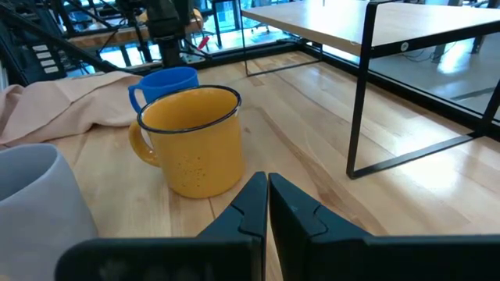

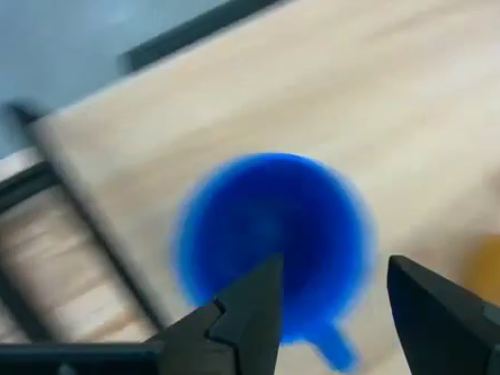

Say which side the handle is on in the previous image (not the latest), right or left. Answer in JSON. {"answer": "left"}
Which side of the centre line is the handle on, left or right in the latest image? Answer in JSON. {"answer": "right"}
